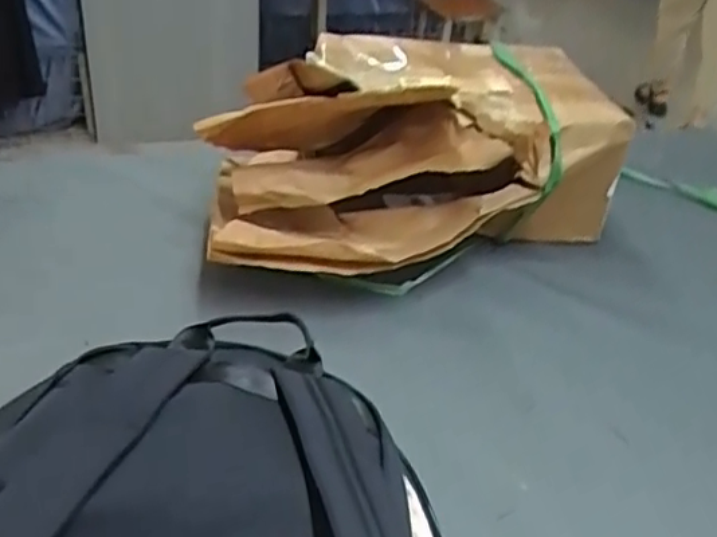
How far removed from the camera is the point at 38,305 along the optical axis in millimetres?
944

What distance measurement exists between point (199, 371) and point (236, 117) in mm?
284

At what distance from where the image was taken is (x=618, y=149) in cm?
81.0

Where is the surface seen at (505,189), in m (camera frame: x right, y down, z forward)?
(0.151, -0.080, 0.787)

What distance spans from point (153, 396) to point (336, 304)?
228mm

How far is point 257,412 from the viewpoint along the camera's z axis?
0.547 m

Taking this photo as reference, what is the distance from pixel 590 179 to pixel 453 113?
165 millimetres

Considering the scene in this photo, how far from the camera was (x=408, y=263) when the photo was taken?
29.75 inches

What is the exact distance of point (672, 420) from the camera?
651 millimetres

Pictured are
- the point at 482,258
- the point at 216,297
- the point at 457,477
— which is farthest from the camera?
the point at 482,258

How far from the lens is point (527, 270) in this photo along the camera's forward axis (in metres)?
0.826

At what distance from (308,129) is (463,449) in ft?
1.301

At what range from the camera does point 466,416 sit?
2.086 ft

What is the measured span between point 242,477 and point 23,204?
541mm

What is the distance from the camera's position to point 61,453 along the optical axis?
1.646ft

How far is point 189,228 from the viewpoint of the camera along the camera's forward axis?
0.857 metres

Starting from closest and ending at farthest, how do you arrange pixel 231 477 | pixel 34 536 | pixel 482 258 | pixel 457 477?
pixel 34 536
pixel 231 477
pixel 457 477
pixel 482 258

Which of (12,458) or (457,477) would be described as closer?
(12,458)

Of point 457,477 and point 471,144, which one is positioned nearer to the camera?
point 457,477

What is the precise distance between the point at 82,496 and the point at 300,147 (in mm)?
503

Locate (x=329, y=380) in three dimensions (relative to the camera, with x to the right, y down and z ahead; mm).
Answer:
(-22, 87, 597)

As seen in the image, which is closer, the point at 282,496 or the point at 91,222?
the point at 282,496

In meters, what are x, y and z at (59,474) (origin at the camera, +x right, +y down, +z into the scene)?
(-0.190, 0.131, 0.488)
